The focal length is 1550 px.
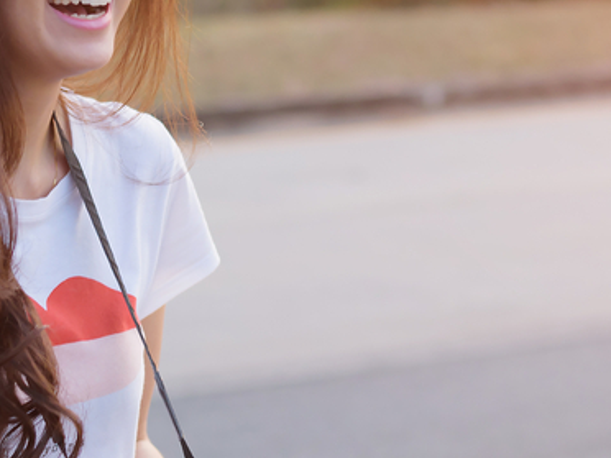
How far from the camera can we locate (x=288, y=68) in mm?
14941

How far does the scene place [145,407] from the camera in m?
1.99

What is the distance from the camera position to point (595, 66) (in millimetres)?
15286

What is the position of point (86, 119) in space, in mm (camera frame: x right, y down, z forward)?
(-274, -138, 1957)

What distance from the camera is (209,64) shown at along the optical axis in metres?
14.9

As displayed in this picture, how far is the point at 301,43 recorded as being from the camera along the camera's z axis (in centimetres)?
1583

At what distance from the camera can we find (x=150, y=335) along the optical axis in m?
2.05

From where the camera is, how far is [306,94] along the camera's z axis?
14.0 meters

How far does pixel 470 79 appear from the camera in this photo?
1463cm

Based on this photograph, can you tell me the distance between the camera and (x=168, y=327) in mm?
7300

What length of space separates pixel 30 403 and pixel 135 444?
0.99ft

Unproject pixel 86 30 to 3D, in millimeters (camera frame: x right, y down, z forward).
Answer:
(-242, -220, 1730)

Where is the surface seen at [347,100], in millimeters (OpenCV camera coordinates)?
(377, -1148, 13885)

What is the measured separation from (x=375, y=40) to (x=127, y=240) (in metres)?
14.3
